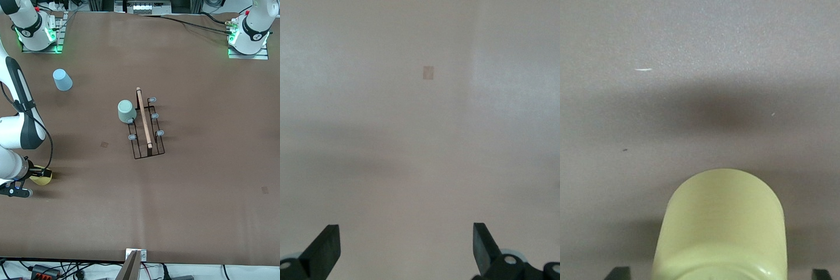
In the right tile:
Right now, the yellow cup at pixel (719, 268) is 1.9 in from the gripper tips.
